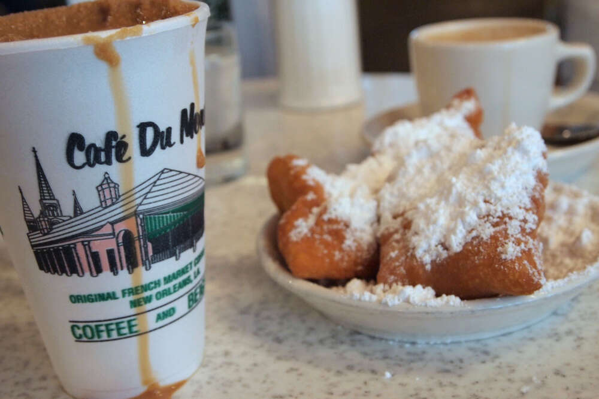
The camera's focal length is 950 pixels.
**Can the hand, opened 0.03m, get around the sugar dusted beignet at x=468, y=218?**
No

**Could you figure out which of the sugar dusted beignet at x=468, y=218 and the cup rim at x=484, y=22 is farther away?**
Probably the cup rim.

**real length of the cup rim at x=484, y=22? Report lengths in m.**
I'd put the cup rim at x=484, y=22 at 0.085m.

